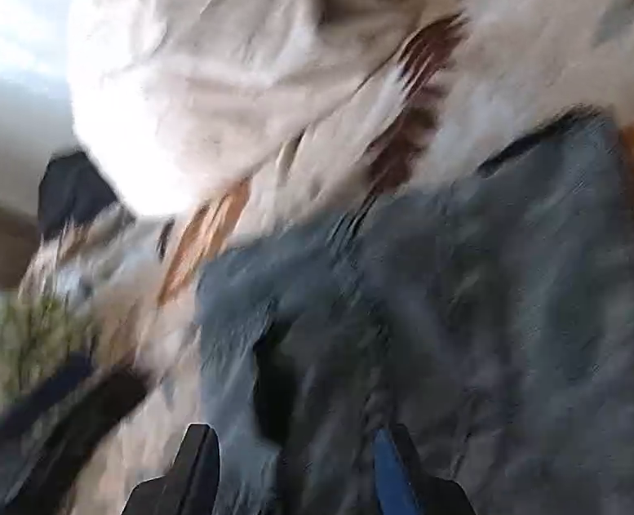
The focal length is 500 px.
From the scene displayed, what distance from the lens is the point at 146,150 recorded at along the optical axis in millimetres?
467

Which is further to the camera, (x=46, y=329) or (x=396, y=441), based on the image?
(x=46, y=329)

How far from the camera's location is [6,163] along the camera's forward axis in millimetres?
1195

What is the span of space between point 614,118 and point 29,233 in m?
1.409

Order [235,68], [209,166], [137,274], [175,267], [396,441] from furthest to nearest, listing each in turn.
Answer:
[137,274] → [175,267] → [209,166] → [235,68] → [396,441]

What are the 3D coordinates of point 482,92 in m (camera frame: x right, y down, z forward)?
(0.094, -0.095, 0.265)

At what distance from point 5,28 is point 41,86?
178mm

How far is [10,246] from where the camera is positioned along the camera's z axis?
120.4cm

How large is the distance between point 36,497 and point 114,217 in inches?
22.85

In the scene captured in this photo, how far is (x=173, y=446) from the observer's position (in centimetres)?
36.3

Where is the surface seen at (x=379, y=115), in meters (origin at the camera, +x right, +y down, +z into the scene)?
(0.044, -0.099, 0.339)

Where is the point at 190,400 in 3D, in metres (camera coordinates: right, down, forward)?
(-0.098, 0.110, 0.373)

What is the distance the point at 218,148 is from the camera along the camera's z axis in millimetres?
436

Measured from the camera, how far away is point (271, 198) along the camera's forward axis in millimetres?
413

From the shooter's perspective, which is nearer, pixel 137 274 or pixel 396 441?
pixel 396 441

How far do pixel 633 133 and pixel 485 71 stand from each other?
0.361 ft

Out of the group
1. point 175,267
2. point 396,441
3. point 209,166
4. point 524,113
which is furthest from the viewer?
point 175,267

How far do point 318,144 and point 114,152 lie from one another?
25.5cm

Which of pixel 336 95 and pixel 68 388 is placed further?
pixel 336 95

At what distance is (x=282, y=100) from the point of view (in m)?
0.387

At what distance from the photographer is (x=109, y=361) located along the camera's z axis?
1.854 ft

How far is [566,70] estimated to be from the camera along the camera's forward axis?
0.734ft

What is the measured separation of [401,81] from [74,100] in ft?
1.330
